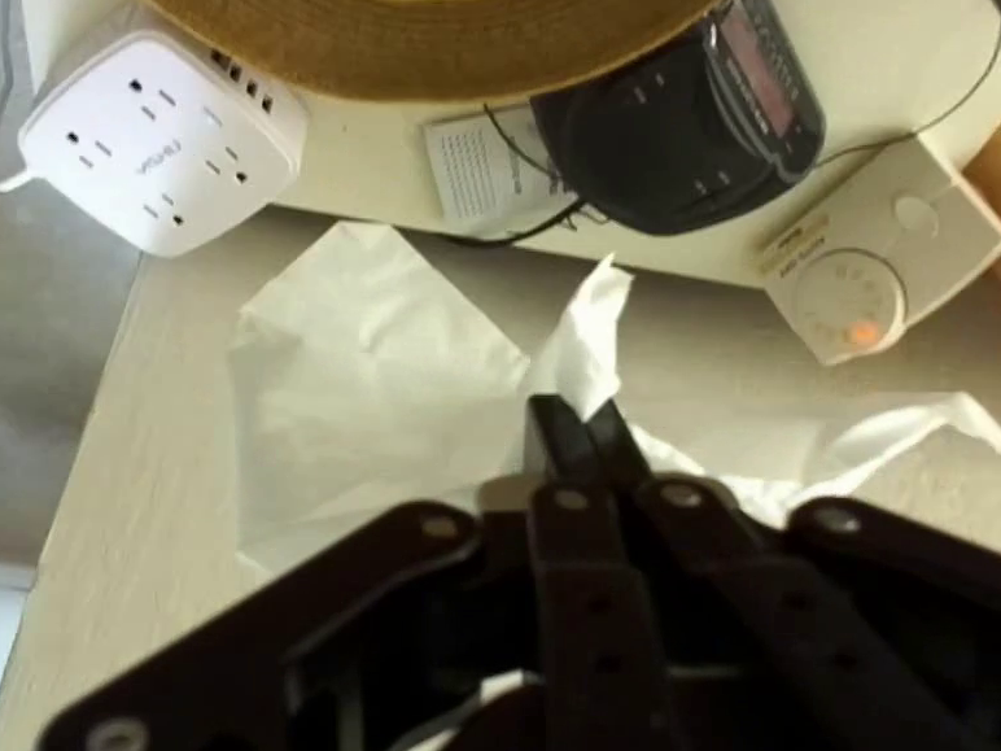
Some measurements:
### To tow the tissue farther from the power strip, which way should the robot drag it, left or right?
right

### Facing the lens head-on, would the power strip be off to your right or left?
right

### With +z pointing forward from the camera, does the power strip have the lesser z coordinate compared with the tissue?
no

